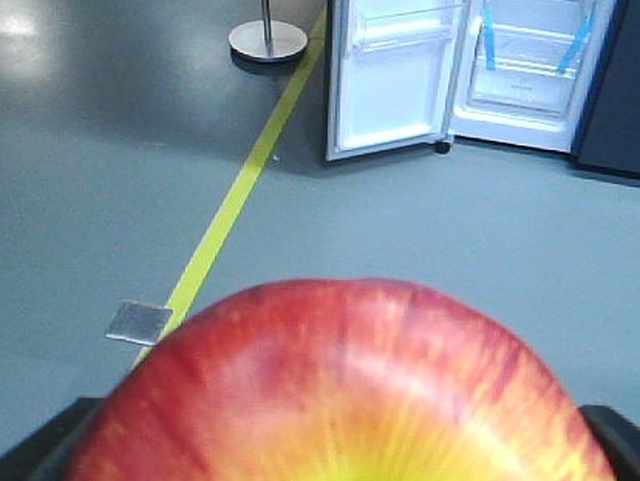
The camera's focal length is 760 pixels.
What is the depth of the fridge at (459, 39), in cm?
202.9
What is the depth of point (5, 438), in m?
1.47
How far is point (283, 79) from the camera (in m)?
2.52
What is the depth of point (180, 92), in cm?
243.2
